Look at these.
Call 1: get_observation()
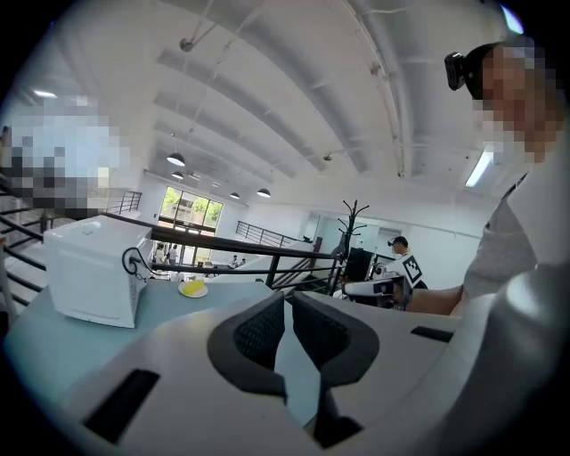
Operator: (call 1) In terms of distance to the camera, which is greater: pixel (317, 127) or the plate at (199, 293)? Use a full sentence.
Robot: Checking pixel (317, 127) against the plate at (199, 293), the farther from the camera turns out to be pixel (317, 127).
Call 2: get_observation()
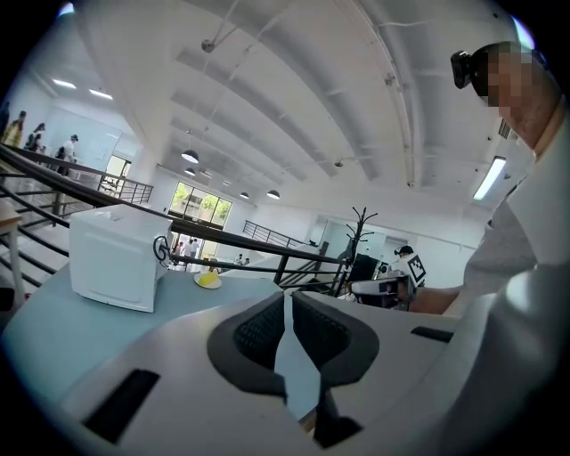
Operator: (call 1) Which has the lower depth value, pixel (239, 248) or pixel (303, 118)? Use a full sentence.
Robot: In the comparison between pixel (239, 248) and pixel (303, 118), the closer to the camera is pixel (239, 248).
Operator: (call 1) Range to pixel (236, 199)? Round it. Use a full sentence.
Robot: The camera is separated from pixel (236, 199) by 6.9 meters.
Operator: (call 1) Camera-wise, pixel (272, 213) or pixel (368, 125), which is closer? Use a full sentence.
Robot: Checking pixel (272, 213) against pixel (368, 125), the one with less depth is pixel (368, 125).
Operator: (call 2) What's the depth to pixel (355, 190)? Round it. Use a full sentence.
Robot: The z-distance from the camera to pixel (355, 190) is 4.1 meters.
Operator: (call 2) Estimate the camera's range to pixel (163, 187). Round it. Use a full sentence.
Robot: Pixel (163, 187) appears at a camera distance of 5.0 meters.
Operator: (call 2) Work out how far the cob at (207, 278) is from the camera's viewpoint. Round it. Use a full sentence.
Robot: Measured from the camera, the cob at (207, 278) is 0.6 meters away.
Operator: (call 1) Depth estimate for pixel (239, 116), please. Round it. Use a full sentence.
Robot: Relative to the camera, pixel (239, 116) sits at a depth of 2.8 meters.
